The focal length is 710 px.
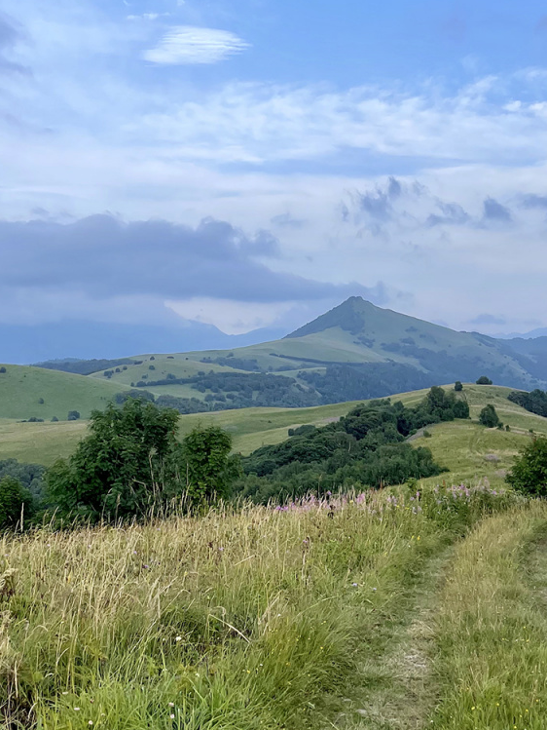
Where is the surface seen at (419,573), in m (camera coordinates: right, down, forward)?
(2.97, 4.33, 15.65)

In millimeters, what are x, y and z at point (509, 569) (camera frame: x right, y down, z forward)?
(4529, 3942, 14668)

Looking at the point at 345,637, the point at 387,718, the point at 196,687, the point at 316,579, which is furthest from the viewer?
the point at 316,579

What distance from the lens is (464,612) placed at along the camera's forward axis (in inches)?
443

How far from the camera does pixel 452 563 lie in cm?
1631

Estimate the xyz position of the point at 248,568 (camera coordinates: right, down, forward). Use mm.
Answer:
(-426, 3054, 11108)

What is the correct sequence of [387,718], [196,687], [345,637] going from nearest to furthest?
[196,687]
[387,718]
[345,637]

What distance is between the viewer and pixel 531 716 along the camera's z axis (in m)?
7.18

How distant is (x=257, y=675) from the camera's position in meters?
7.55

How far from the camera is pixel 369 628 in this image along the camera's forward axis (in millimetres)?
10780

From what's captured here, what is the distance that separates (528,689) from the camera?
7974 millimetres

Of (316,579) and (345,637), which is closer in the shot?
(345,637)

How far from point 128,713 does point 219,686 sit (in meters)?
1.12

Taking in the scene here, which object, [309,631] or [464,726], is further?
[309,631]

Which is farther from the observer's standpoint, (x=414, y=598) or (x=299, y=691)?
(x=414, y=598)

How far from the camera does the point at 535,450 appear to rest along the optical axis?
137 feet

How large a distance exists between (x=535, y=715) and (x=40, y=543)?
807 centimetres

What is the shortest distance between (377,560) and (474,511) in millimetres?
10967

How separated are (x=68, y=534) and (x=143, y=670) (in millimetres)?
7761

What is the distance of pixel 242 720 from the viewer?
253 inches

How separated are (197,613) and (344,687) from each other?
194 cm

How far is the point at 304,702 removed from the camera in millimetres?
7855

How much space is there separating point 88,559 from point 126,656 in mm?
3171
